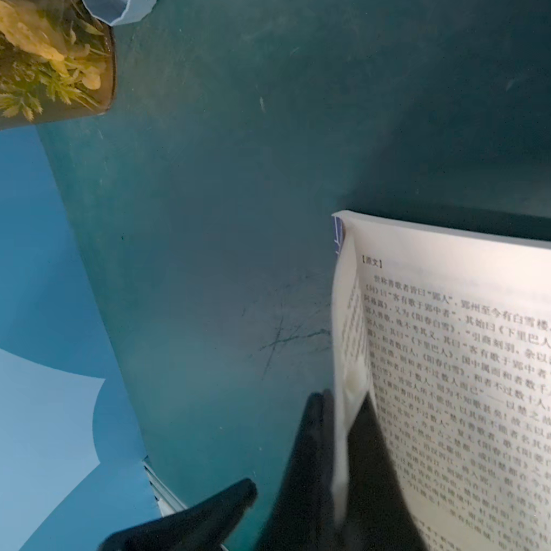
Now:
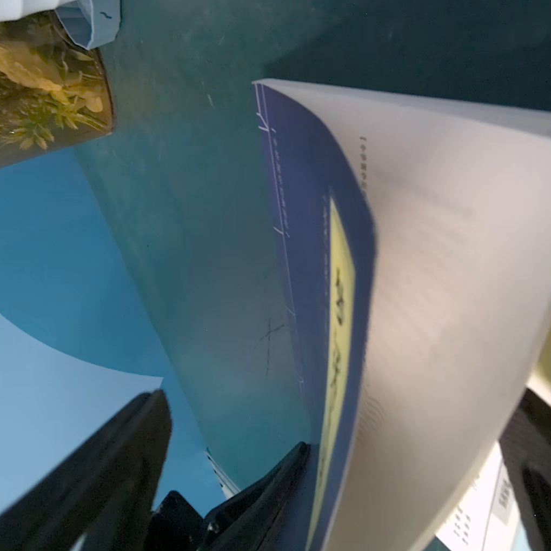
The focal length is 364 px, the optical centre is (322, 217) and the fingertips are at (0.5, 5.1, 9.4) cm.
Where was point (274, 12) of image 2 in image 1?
[374, 37]
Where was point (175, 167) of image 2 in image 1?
[189, 163]
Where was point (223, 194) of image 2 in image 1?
[251, 199]
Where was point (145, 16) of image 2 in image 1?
[194, 6]
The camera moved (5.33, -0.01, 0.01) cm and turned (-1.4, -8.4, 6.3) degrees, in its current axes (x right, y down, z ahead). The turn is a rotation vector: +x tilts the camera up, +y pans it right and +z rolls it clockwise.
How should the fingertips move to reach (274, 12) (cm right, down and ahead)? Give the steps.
Same point in image 1: (374, 37)
Lens distortion: small
Corrected for the turn = (374, 37) rotated by (1.4, 8.4, -6.3) degrees = (409, 13)
Shift in x = 409 - 274 = 135 px
Pixels from centre = 409 - 322 = 87 px
Depth = (focal length * move right - pixels from centre * move ahead) / shift = (364 * 5.33 - 87 * 0.01) / 135 = (1940.12 - 0.87) / 135 = 1939.25 / 135 = 14.4 cm
Right of the camera ≈ -1.9 cm
Down from the camera ≈ -7.5 cm
From the fingertips = (right, down, depth) - fingertips = (-1.9, -7.5, 14.4) - (0.5, 5.1, 9.4) = (-2.4, -12.6, 5.0) cm
Between the fingers? no
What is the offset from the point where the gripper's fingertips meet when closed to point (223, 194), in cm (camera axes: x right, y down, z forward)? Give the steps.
Same point in image 1: (251, 199)
Lens distortion: small
Corrected for the turn = (251, 199) rotated by (1.4, 8.4, -6.3) degrees = (303, 195)
Shift in x = 303 - 223 = 80 px
Pixels from centre = 303 - 322 = -19 px
Depth = (focal length * move right - pixels from centre * move ahead) / shift = (364 * 5.33 - (-19) * 0.01) / 80 = (1940.12 - (-0.19)) / 80 = 1940.31 / 80 = 24.3 cm
Right of the camera = (x - centre x) * depth / focal length = (223 - 322) * 24.3 / 364 = -6.6 cm
Down from the camera = (y - centre y) * depth / focal length = (194 - 217) * 24.3 / 364 = -1.5 cm
From the fingertips = (right, down, depth) - fingertips = (-6.6, -1.5, 24.3) - (0.5, 5.1, 9.4) = (-7.1, -6.6, 14.9) cm
Between the fingers? no
